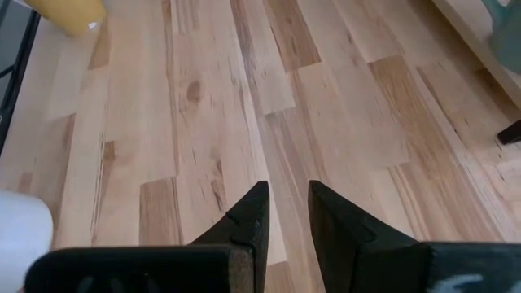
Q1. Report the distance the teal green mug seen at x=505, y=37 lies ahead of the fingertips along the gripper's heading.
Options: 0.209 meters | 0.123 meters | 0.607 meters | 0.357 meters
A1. 0.123 meters

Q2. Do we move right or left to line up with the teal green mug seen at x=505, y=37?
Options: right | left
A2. right

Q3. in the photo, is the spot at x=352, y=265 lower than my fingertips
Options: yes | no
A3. yes

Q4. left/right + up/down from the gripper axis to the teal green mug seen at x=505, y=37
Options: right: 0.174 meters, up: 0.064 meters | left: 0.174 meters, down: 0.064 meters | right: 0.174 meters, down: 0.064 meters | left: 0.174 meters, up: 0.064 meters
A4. right: 0.174 meters, up: 0.064 meters

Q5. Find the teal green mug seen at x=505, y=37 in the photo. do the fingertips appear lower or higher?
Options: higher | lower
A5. lower

